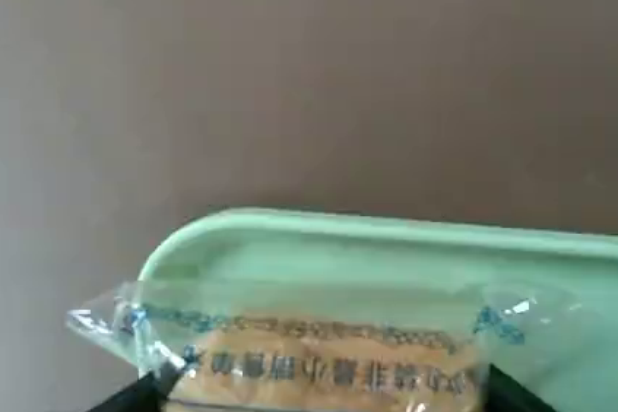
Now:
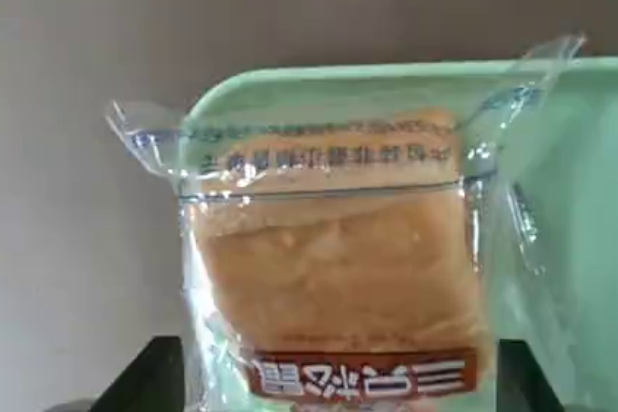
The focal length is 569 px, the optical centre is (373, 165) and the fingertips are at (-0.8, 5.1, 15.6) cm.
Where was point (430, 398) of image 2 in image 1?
out of view
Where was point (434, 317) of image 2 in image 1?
out of view
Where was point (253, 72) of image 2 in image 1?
[235, 214]
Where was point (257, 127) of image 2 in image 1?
[252, 318]
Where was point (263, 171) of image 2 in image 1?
[256, 380]
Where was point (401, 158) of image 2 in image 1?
[417, 384]
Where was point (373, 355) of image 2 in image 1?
out of view
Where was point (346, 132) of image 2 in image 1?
[357, 337]
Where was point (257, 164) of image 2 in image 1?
[249, 369]
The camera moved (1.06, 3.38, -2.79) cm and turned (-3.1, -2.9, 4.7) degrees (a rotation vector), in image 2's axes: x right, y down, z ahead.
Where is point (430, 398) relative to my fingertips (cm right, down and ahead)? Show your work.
Match in image 1: out of view, so can't triangulate
Depth ≈ 15.4 cm
Right of the camera = (x − centre x) × depth / focal length = (430 − 373) × 15.4 / 569 = 1.5 cm
Down from the camera = (y − centre y) × depth / focal length = (398 − 165) × 15.4 / 569 = 6.3 cm
Offset = (right, down, depth) − fingertips = (1.5, 6.3, 15.4) − (-0.8, 5.1, 15.6) = (2.3, 1.2, -0.2) cm
Is that point where the fingertips would close? maybe
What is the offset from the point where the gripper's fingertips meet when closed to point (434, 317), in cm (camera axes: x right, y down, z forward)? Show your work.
Match in image 1: out of view, so can't triangulate
Depth ≈ 14.6 cm
Right of the camera = (x − centre x) × depth / focal length = (434 − 373) × 14.6 / 569 = 1.6 cm
Down from the camera = (y − centre y) × depth / focal length = (317 − 165) × 14.6 / 569 = 3.9 cm
Offset = (right, down, depth) − fingertips = (1.6, 3.9, 14.6) − (-0.8, 5.1, 15.6) = (2.4, -1.2, -1.0) cm
Is that point where the fingertips would close? maybe
